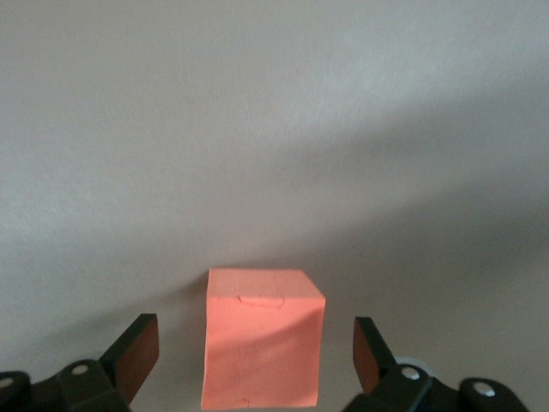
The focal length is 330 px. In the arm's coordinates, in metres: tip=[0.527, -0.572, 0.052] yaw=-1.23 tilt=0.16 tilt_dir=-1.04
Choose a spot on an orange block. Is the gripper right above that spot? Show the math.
Orange block: at (263, 339)
Where the gripper would land: (256, 335)
Error right in the picture ≈ 0.004 m
Error up in the picture ≈ -0.001 m
Picture right, in the arm's axes = (cos(yaw), sin(yaw)) = (cos(-1.23), sin(-1.23)) = (0.334, -0.942)
Picture up, in the arm's axes = (-sin(yaw), cos(yaw)) = (0.942, 0.334)
Move = error right × picture right + error up × picture up = 0.004 × (0.334, -0.942) + (-0.001) × (0.942, 0.334) = (0.000, -0.004) m
New position = tip + move = (0.527, -0.572) + (0.000, -0.004) = (0.527, -0.576) m
Distance to move = √(0.000² + (-0.004)²) = 0.004 m
Lined up (within 0.02 m)? 0.004 < 0.02, so yes
